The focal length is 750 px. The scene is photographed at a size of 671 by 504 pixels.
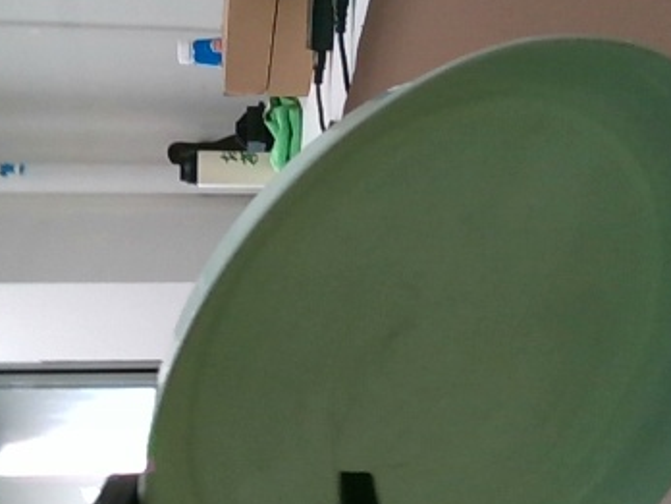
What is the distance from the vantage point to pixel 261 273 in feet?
0.495

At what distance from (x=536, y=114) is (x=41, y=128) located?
2.470 m

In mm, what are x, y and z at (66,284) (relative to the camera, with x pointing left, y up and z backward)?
(855, -104, -2322)

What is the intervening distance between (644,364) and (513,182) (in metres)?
0.081

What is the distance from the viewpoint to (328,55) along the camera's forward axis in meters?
0.947

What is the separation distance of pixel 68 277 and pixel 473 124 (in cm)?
235.9

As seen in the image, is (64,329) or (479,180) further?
(64,329)

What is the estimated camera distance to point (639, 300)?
203 millimetres

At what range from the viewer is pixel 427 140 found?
0.148m

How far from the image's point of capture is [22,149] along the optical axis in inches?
95.44

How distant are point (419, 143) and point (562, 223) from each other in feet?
0.165

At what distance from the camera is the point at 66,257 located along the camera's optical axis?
235.9 centimetres

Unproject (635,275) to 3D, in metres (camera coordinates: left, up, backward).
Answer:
(-0.077, -0.006, -0.198)

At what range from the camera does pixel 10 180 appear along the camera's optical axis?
2358 mm

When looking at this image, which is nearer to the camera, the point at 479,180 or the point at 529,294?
the point at 479,180

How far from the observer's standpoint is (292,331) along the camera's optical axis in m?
0.162

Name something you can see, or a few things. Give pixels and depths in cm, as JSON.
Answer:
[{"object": "green plate", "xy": [471, 338], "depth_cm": 18.8}]
